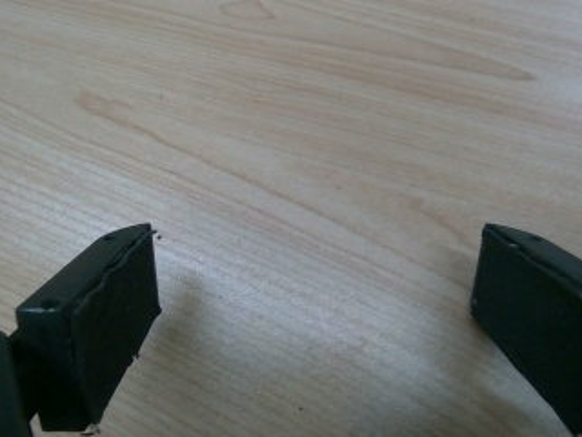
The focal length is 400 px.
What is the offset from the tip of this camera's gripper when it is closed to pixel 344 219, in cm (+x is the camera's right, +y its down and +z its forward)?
(1.0, -0.8, 0.3)

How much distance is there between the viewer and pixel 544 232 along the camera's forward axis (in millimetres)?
114

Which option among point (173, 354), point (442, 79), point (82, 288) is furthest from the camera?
point (442, 79)

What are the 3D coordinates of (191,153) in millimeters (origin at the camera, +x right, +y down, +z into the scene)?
(-32, -21, 125)

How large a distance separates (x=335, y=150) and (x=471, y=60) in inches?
2.36

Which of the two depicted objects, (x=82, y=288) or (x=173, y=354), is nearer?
(x=82, y=288)

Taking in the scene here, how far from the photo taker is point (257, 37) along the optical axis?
0.143m

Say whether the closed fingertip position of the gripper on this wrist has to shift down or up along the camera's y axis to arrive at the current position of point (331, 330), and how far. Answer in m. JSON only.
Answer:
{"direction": "down", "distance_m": 0.021}

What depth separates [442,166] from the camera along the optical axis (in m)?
0.122

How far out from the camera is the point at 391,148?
0.125 meters

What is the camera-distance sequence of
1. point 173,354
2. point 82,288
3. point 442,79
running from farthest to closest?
1. point 442,79
2. point 173,354
3. point 82,288

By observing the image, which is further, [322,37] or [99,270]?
[322,37]

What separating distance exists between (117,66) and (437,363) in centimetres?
14.0

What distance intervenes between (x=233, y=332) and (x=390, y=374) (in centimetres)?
4.1

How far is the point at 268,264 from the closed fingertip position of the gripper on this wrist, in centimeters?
1.3

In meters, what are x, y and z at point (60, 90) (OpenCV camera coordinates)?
(-0.081, -0.045, 0.136)

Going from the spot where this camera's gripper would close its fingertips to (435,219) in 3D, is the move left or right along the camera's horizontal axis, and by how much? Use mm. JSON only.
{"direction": "right", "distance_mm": 36}

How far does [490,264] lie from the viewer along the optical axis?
0.085 metres

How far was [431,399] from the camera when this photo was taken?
0.318 feet

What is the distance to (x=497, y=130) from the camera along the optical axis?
126mm

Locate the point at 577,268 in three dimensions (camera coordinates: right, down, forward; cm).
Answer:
(5.0, 0.9, 7.0)

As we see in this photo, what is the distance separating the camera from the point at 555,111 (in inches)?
5.07

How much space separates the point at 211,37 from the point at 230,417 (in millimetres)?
125

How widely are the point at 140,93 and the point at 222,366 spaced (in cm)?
9.4

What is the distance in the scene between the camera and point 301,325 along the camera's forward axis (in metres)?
0.104

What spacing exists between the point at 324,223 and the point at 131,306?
0.190 feet

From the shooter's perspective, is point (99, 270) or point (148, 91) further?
point (148, 91)
